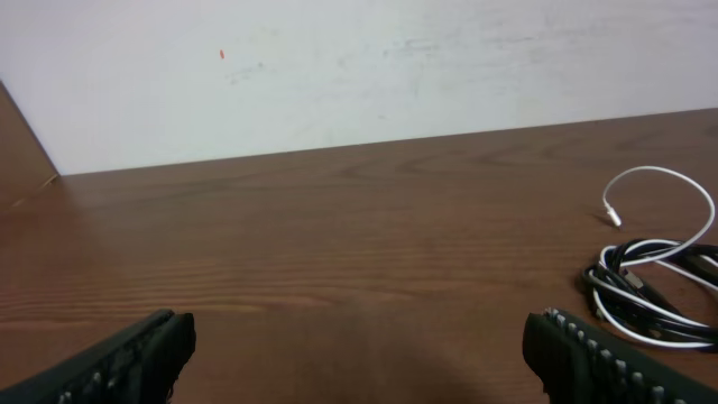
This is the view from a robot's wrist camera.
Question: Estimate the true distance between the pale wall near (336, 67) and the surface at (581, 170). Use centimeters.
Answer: 37.3 centimeters

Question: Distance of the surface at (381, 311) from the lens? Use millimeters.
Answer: 310 millimeters

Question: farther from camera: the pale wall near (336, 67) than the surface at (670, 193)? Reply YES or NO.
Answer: YES

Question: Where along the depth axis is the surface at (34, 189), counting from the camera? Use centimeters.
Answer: 60.1 centimeters

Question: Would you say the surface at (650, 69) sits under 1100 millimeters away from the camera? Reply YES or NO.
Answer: YES

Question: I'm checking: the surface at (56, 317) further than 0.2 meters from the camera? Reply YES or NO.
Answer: YES

